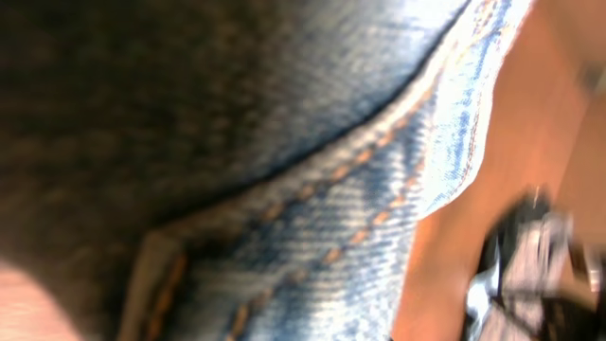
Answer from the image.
Input: Need depth of pixel [518, 83] from the camera.
Output: roughly 47.4 centimetres
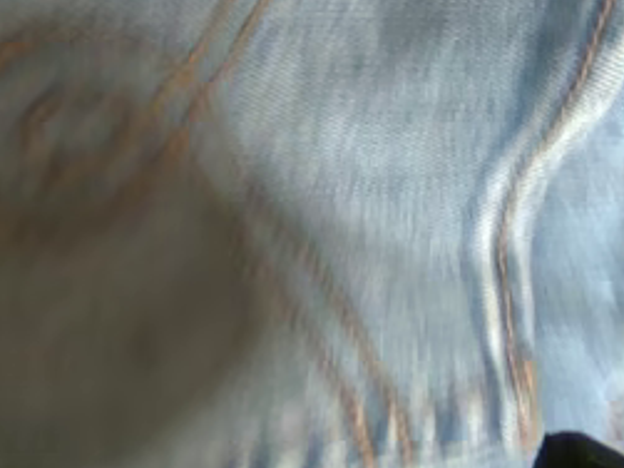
Input: Need depth of pixel [478, 459] from the camera.
Output: roughly 15.0 centimetres
